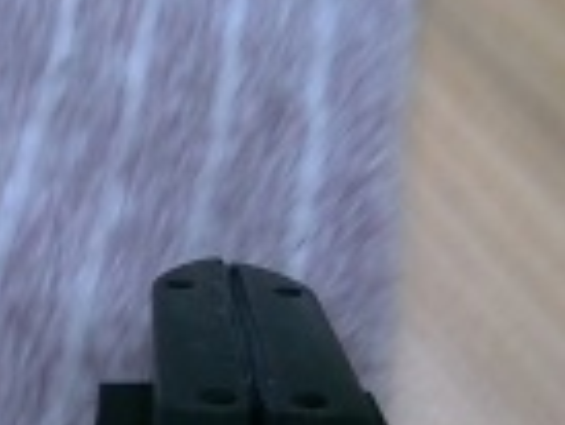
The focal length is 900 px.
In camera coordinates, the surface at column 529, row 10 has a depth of 16.9cm.
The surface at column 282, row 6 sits 16.0cm from the camera.
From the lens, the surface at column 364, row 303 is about 13.2cm away.
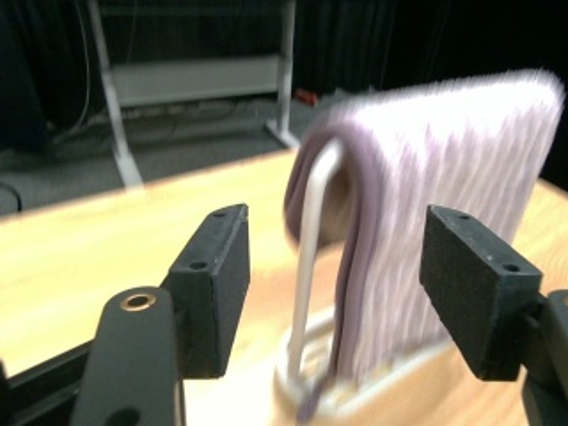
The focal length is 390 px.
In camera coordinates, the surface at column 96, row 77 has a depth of 172.1cm.
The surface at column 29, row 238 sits 36.9cm from the camera.
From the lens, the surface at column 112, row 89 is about 145.1cm away.
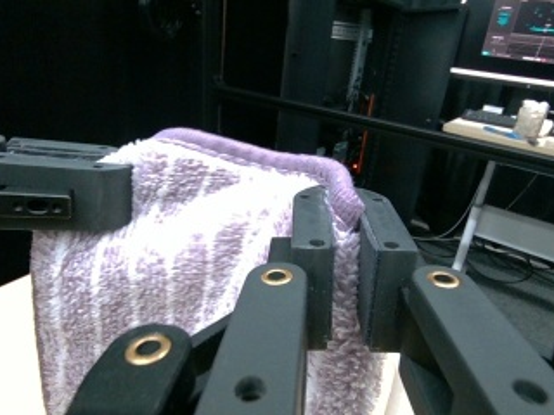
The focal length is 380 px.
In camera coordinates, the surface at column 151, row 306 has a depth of 12.7cm.
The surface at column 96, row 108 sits 126.0cm from the camera.
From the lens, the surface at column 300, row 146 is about 156.4cm away.
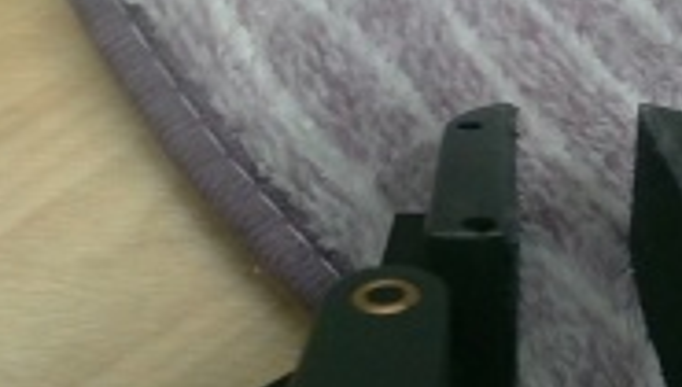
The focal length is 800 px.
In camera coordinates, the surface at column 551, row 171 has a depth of 9.9cm.
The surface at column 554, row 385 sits 9.0cm from the camera.
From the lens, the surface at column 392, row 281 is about 6.9cm away.
